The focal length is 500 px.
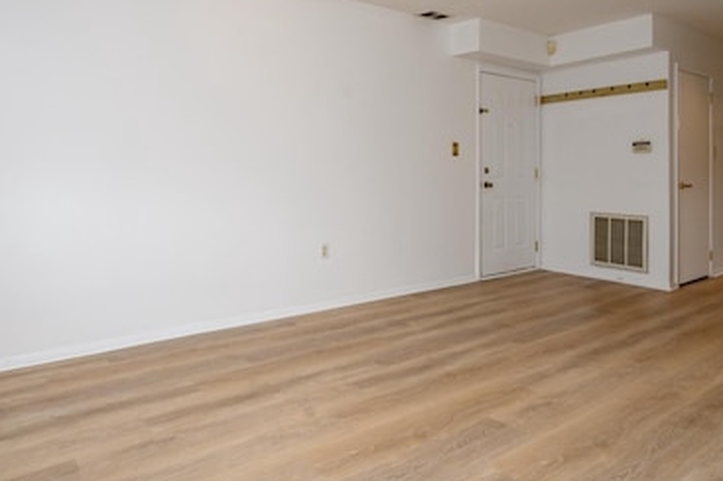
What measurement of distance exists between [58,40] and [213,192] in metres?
1.34

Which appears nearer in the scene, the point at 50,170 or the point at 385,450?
the point at 385,450

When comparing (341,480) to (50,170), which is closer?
(341,480)

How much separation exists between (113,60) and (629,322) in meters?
4.04

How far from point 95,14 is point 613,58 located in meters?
4.73

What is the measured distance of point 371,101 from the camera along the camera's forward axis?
4.30 m

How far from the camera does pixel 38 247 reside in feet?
9.22

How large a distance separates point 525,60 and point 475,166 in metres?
1.21

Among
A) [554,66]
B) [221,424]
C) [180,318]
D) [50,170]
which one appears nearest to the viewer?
[221,424]

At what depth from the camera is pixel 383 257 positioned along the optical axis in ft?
15.0

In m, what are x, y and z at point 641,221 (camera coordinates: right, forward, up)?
(2.70, 5.13, 0.22)

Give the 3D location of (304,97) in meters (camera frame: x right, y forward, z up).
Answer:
(-0.46, 3.86, 1.15)

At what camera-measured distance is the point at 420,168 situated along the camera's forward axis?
15.6 ft

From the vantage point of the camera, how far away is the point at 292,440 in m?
2.20

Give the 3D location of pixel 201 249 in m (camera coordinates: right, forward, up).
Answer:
(-1.12, 3.47, -0.05)

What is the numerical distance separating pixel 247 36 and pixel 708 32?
4.75 metres

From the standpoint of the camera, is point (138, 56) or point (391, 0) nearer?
point (138, 56)

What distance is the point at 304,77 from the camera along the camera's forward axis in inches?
151

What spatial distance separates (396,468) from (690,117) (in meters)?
4.84

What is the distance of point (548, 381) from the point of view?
2.87 m

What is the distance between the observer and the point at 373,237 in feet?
14.7

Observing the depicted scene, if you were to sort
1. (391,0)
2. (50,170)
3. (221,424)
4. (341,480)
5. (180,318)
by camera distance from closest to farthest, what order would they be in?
(341,480) < (221,424) < (50,170) < (180,318) < (391,0)

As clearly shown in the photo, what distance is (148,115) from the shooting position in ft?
10.1
